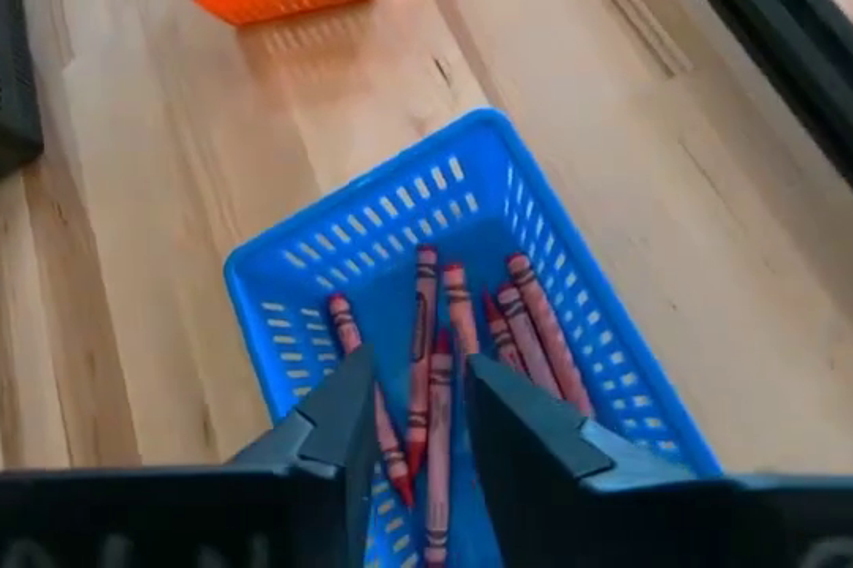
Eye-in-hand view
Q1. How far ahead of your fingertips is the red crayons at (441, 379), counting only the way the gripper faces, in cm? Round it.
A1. Approx. 8 centimeters

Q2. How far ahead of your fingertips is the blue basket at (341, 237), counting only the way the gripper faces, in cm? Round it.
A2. Approx. 10 centimeters

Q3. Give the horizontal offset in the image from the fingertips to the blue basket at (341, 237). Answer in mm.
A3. 28 millimeters to the left

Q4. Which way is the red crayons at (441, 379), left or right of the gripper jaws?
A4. Right

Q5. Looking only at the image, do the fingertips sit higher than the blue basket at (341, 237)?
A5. No

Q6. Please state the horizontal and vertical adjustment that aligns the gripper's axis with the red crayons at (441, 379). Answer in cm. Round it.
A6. 1 centimeter to the right / 5 centimeters down

